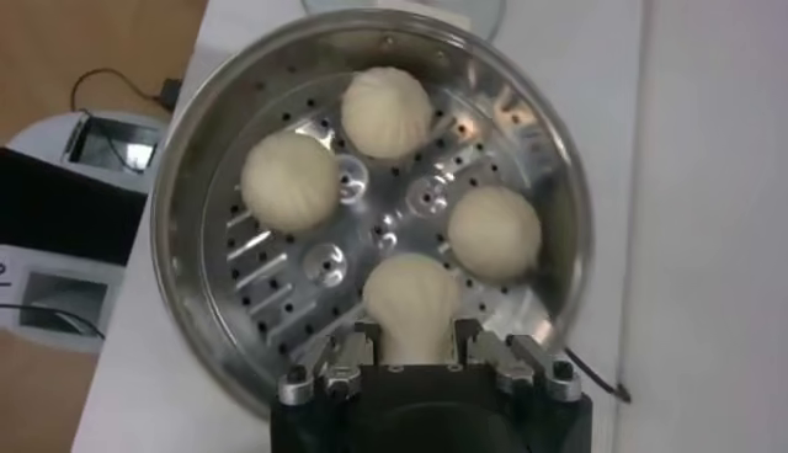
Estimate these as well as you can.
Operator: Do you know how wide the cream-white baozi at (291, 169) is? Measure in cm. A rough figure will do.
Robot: About 7 centimetres, judging by the image.
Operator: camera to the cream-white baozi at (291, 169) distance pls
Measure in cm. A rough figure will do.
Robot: It's roughly 30 centimetres from the lens.
